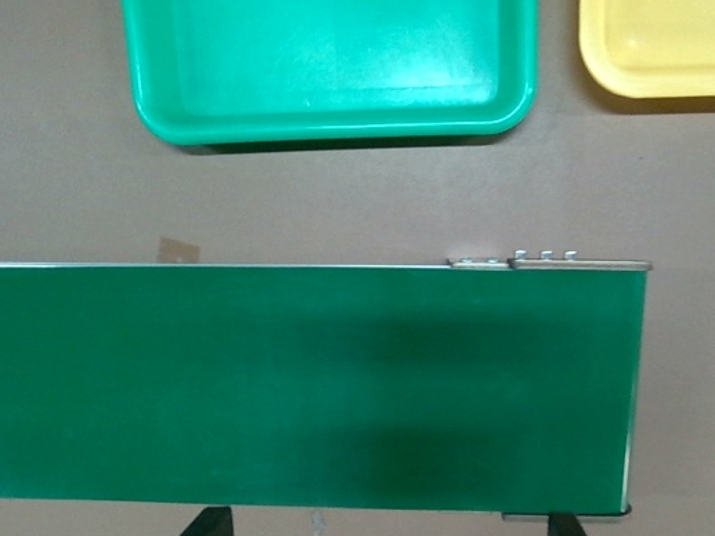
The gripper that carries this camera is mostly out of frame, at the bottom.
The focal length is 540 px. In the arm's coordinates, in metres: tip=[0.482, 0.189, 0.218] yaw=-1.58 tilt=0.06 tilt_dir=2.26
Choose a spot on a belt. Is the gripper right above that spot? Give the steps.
Belt: pixel (304, 384)
Going straight down, the gripper lands at: (422, 390)
Error right in the picture ≈ -0.069 m
Error up in the picture ≈ 0.003 m
Picture right, in the arm's axes = (cos(yaw), sin(yaw)) = (cos(-1.58), sin(-1.58)) = (-0.009, -1.000)
Picture up, in the arm's axes = (-sin(yaw), cos(yaw)) = (1.000, -0.009)
Move = error right · picture right + error up · picture up = -0.069 · (-0.009, -1.000) + 0.003 · (1.000, -0.009) = (0.004, 0.069) m
Goal = tip + move = (0.482, 0.189) + (0.004, 0.069) = (0.486, 0.258) m
Distance to move = √(0.004² + 0.069²) = 0.069 m
Lined up (within 0.02 m)? 0.069 ≥ 0.02, so no
